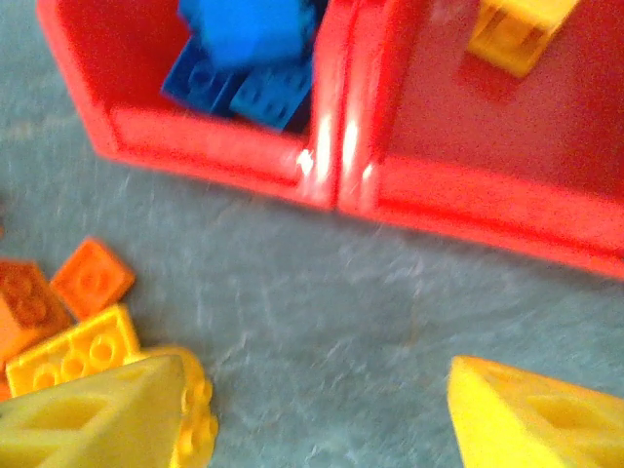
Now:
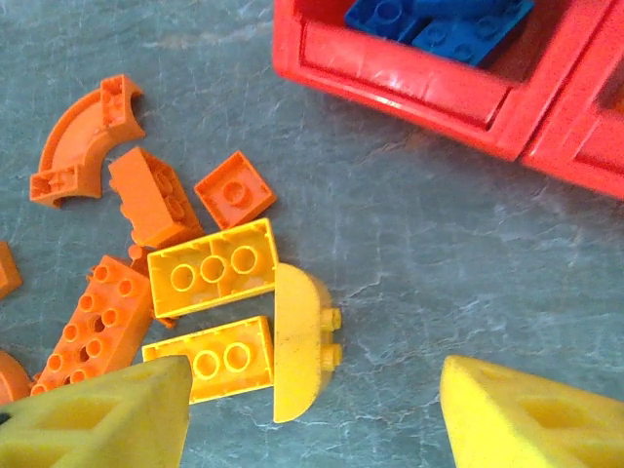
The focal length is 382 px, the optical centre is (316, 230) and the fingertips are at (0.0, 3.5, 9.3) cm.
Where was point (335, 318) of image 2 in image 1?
[206, 390]
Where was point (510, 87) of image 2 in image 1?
[302, 145]
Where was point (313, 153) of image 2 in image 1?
[166, 224]
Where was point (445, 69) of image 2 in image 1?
[244, 136]
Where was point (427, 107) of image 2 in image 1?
[240, 172]
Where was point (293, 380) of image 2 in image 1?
out of view
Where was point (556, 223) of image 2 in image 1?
[397, 256]
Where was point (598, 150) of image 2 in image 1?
[393, 193]
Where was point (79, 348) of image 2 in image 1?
out of view
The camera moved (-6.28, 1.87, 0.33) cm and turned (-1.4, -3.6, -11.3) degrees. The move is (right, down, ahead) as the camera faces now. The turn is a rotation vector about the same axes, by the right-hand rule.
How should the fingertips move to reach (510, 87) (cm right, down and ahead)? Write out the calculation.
Same point in image 1: (302, 145)
Lens distortion: small
With the camera's turn undone = (302, 145) rotated by (1.4, 3.6, 11.3) degrees = (344, 136)
Parallax in x = 344 - 510 = -166 px
Pixels from centre = 344 - 316 = 28 px
Depth = (focal length * move right - pixels from centre * move ahead) / parallax = (382 * (-6.28) - 28 * 0.33) / (-166) = (-2398.96 - 9.24) / (-166) = -2408.2 / (-166) = 14.5 cm
Right of the camera ≈ 7.5 cm
Down from the camera ≈ -5.5 cm
From the fingertips = (right, down, depth) - fingertips = (7.5, -5.5, 14.5) - (0.0, 3.5, 9.3) = (7.5, -9.0, 5.2) cm
Between the fingers? no
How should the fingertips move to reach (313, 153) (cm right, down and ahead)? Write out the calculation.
Same point in image 1: (166, 224)
Lens distortion: small
With the camera's turn undone = (166, 224) rotated by (1.4, 3.6, 11.3) degrees = (198, 189)
Parallax in x = 198 - 313 = -115 px
Pixels from centre = 198 - 316 = -118 px
Depth = (focal length * move right - pixels from centre * move ahead) / parallax = (382 * (-6.28) - (-118) * 0.33) / (-115) = (-2398.96 - (-38.94)) / (-115) = -2360.02 / (-115) = 20.5 cm
Right of the camera = (x - centre x) * depth / focal length = (313 - 316) * 20.5 / 382 = -0.2 cm
Down from the camera = (y - centre y) * depth / focal length = (153 - 230) * 20.5 / 382 = -4.1 cm
From the fingertips = (right, down, depth) - fingertips = (-0.2, -4.1, 20.5) - (0.0, 3.5, 9.3) = (-0.2, -7.6, 11.2) cm
Between the fingers? no
